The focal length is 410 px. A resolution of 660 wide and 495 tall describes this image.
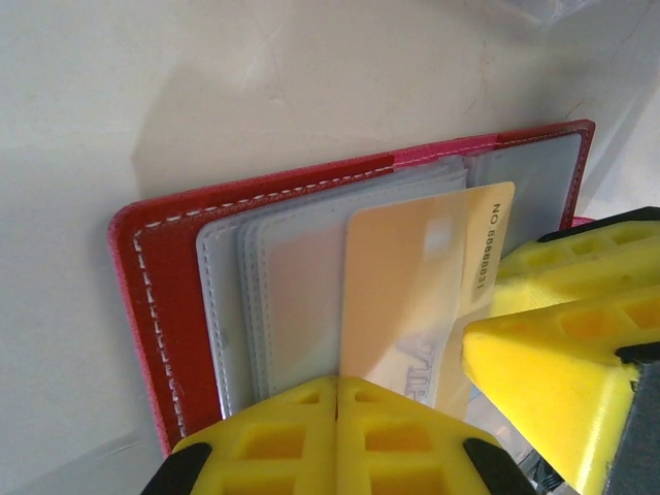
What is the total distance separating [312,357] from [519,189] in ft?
0.286

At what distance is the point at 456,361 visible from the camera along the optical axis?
0.126 m

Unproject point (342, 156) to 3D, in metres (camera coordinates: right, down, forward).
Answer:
(0.003, -0.019, 0.085)

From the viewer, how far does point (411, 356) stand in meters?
0.111

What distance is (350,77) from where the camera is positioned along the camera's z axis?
79mm

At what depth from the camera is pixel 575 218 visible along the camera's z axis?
0.172 meters

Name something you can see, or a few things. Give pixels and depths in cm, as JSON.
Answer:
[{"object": "card", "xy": [413, 278], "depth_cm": 10.0}]

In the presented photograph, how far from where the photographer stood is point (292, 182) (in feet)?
0.248

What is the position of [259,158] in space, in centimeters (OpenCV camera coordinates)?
(-1.3, -1.6, 7.3)

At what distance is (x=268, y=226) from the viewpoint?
69 mm

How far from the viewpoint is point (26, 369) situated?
60 mm

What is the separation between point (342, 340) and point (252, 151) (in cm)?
4.6

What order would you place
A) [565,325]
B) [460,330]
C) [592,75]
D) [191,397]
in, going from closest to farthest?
[191,397], [565,325], [460,330], [592,75]

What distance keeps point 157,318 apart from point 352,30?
6.2 cm

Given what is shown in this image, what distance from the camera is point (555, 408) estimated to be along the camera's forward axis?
0.088 meters

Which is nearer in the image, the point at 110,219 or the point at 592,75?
the point at 110,219

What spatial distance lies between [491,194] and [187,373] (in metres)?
0.088

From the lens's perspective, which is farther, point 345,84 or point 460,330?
point 460,330
